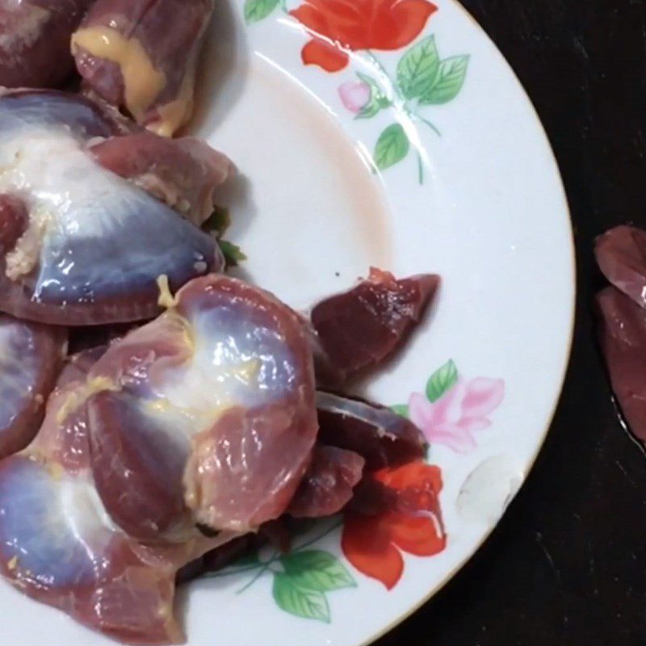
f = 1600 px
camera to the glossy wet meat near (x=203, y=413) distance pls
[centimeters] Just the number.
=> 35.4
For my lab report, what is the width of the glossy wet meat near (x=203, y=413) in centimeters? Just the number.
=> 5.1
